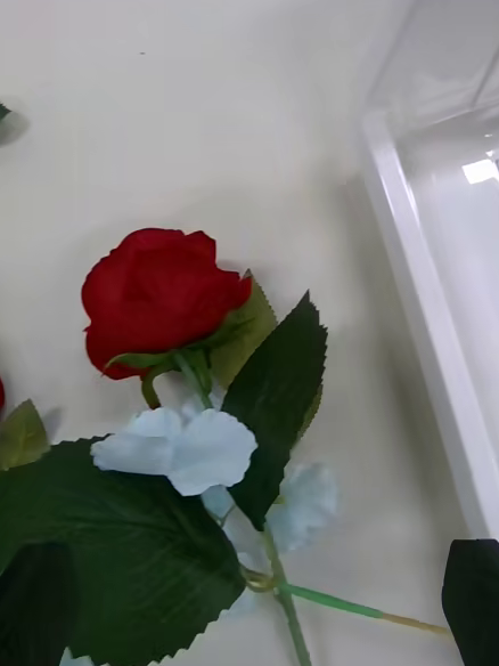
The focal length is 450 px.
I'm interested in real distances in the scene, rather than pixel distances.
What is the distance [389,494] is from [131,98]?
29.6 centimetres

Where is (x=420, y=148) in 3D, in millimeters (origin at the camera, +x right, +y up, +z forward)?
(98, 105, 254)

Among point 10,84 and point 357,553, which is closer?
point 357,553

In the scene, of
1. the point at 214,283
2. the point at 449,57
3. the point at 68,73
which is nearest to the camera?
the point at 214,283

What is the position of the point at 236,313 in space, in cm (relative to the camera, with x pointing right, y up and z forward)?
(-0.7, 1.1, 24.1)

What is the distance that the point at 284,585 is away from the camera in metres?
0.257

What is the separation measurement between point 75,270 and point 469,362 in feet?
0.808

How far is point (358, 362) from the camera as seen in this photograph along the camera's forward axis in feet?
0.845

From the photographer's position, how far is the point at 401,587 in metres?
0.245

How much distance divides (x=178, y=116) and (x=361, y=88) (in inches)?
4.57

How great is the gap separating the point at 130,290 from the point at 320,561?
184 millimetres

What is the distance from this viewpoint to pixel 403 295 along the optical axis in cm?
25.5

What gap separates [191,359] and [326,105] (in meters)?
0.174

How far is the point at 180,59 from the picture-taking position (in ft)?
0.956

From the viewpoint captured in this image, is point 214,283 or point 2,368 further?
point 2,368

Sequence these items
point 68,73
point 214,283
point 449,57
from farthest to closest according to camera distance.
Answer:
point 68,73 > point 449,57 > point 214,283

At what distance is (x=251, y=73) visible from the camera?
11.09 inches

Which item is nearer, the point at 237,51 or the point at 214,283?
the point at 214,283

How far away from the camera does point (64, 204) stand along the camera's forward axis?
0.300 meters

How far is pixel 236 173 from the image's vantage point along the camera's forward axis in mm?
279

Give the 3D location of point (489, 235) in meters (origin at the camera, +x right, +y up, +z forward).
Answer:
(0.131, 0.053, 0.244)

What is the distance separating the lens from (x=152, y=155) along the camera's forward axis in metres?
0.291

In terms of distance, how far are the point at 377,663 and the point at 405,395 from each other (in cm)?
14.8
